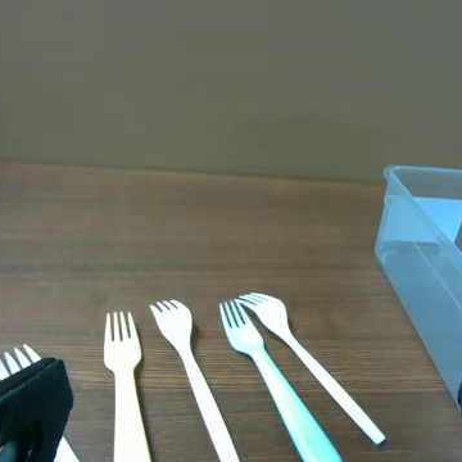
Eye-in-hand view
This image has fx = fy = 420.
(1) How deep is the fork @ [249, 348] relative to the fingertips, in the gripper's pointing direction?
Solution: roughly 182 mm
(2) Find the left/right offset of the fork @ [249, 348] relative to the tips of the gripper.
Solution: 15 mm left
